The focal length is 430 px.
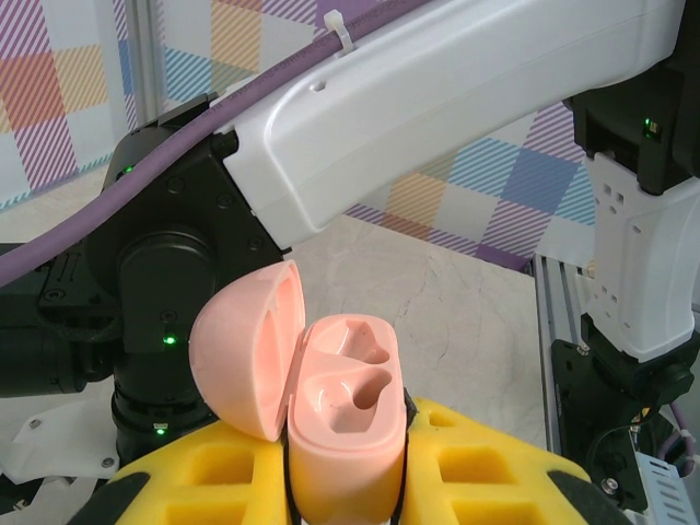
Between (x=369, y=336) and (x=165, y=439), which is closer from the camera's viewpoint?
(x=369, y=336)

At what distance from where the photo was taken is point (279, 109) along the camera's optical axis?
0.15 meters

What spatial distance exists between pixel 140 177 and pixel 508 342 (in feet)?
1.62

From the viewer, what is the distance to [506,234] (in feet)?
2.37

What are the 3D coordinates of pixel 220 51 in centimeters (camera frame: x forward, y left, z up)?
(71.4, 20.7, 35.5)

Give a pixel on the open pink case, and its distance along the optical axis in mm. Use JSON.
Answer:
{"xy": [341, 409], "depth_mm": 77}

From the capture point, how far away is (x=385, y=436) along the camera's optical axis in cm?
6.6

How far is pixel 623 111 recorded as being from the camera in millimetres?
212

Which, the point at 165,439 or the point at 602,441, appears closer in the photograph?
the point at 165,439

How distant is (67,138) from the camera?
65.8 centimetres

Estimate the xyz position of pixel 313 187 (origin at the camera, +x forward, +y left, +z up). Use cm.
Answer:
(16.5, 1.2, 2.9)

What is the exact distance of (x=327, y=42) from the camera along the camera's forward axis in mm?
159

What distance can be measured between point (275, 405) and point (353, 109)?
0.376 feet

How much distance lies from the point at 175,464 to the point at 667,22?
217 millimetres

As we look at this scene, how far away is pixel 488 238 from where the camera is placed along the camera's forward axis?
2.418 ft

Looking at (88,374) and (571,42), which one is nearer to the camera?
(571,42)

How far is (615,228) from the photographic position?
0.28 metres

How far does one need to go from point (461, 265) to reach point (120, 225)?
0.56m
